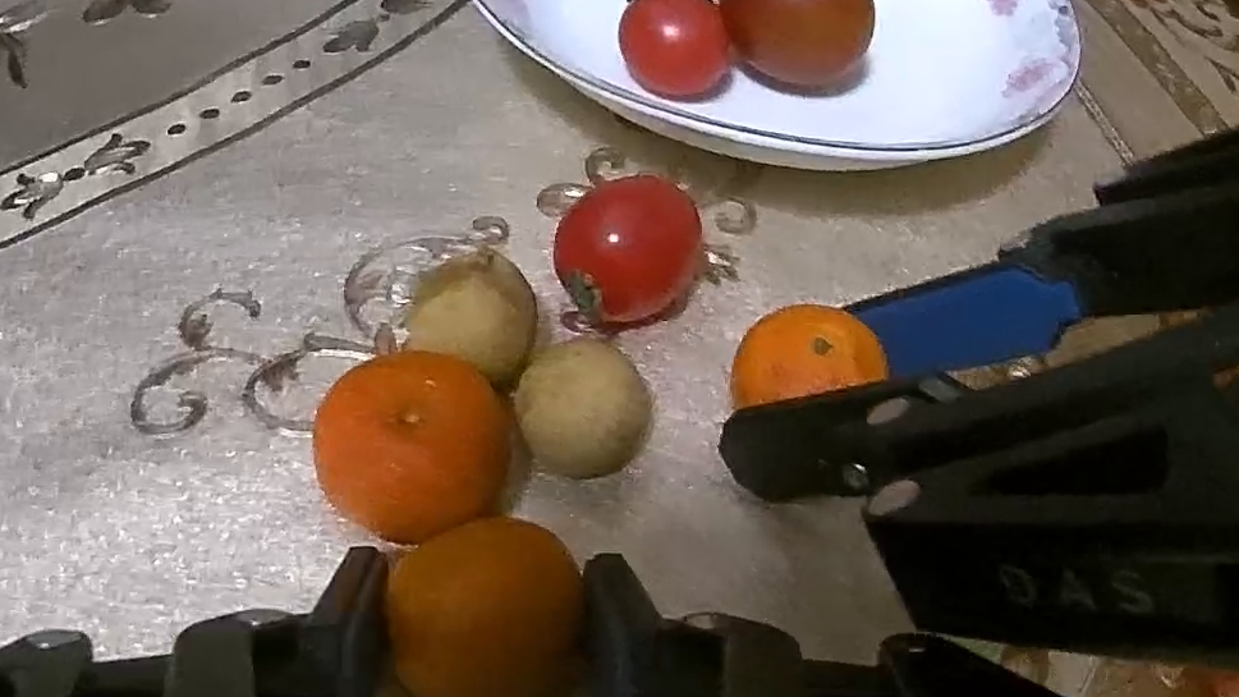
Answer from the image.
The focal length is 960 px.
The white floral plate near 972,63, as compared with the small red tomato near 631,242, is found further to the right in the image.
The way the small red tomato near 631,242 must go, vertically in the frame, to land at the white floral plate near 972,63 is up.
